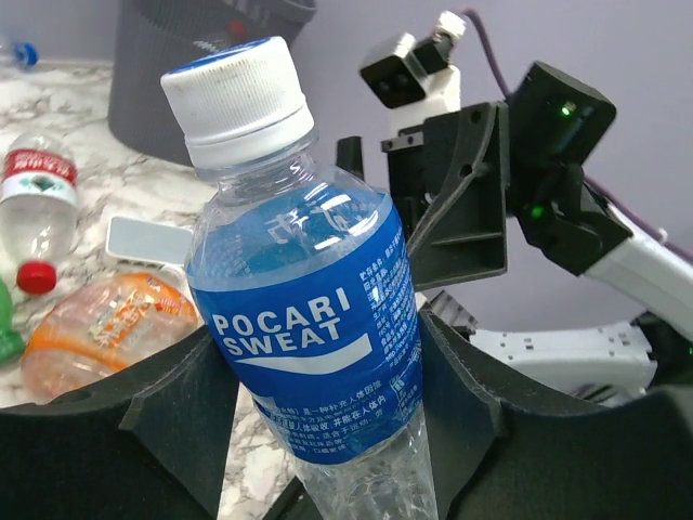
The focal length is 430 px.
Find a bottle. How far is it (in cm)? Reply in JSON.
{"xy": [297, 265], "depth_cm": 9.5}
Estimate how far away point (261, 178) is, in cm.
10.3
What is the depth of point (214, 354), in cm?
11.3
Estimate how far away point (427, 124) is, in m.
0.281
